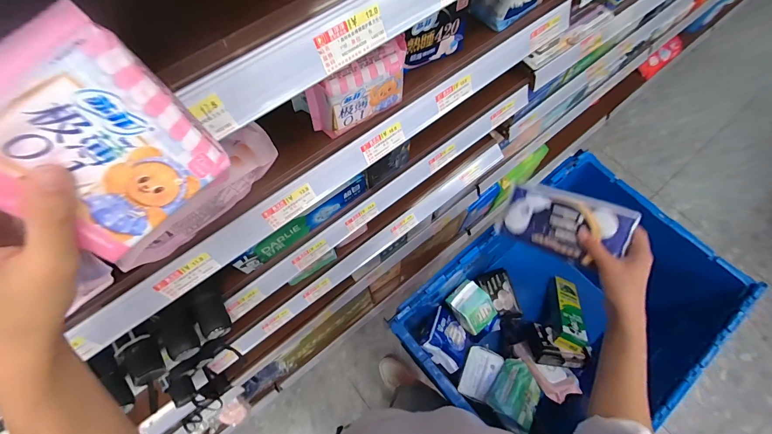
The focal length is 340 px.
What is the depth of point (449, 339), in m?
0.789
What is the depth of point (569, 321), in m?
0.832
